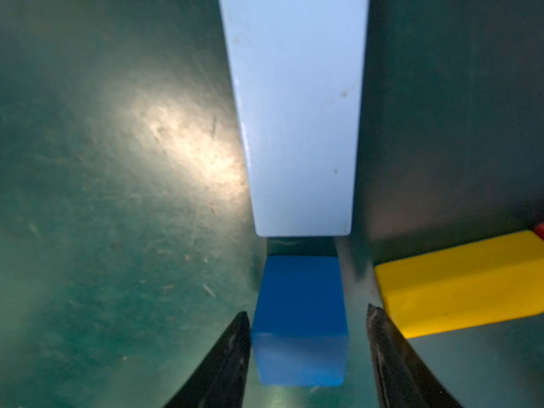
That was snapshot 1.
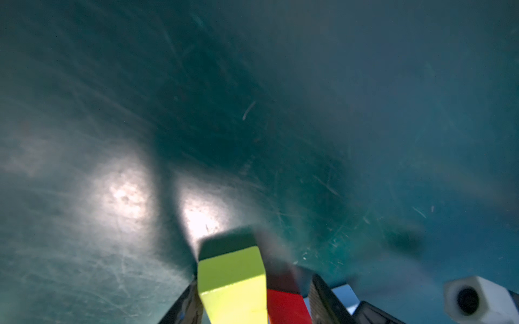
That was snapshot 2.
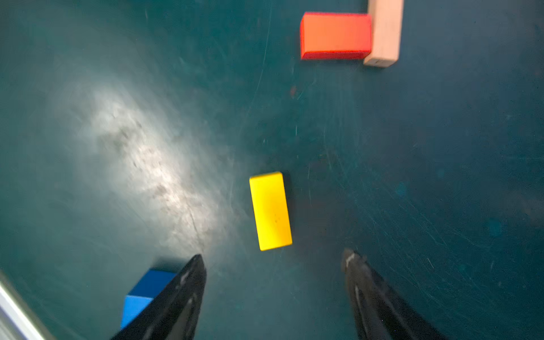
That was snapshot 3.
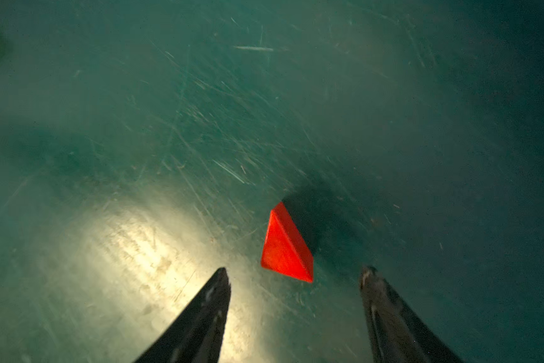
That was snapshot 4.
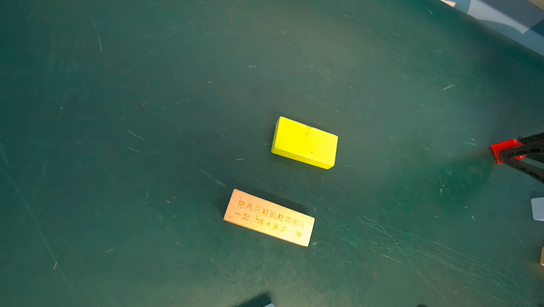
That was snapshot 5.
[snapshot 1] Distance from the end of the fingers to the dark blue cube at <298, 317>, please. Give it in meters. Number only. 0.028
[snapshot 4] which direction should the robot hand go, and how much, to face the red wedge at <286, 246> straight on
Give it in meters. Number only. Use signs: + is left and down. 0.007, -0.010
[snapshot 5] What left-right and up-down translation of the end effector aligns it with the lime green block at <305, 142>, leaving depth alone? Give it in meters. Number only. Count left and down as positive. -0.005, -0.016
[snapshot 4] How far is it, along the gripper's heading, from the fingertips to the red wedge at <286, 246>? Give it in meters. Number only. 0.016
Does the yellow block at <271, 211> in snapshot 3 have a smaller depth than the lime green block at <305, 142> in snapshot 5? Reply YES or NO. YES
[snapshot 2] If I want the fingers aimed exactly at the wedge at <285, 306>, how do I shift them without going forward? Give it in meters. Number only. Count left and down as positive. -0.018, 0.039
